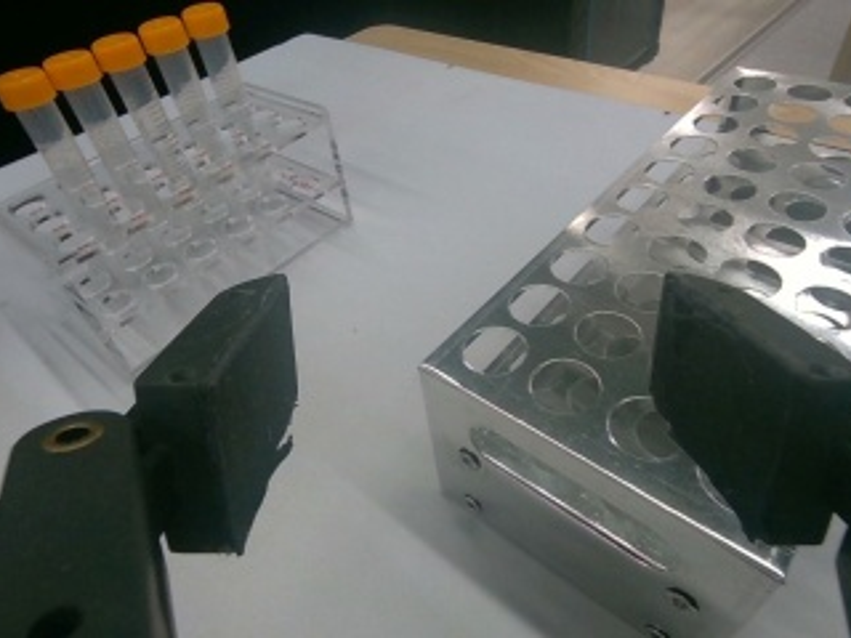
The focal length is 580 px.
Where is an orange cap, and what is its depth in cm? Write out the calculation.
Position in the image: (25, 89)
Edge pixels: (1, 98), (45, 80)
Apparent size = sqrt((45 - 1)^2 + (98 - 80)^2) = 48 px
True size ≈ 1.9 cm
Distance from the camera = focal length * true size / apparent size = 580 * 1.9 / 48 = 23.0 cm
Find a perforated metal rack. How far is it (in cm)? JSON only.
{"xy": [783, 195], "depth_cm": 20.8}
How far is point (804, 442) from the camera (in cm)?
7.0
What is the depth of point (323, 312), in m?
0.300
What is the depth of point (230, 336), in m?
0.080
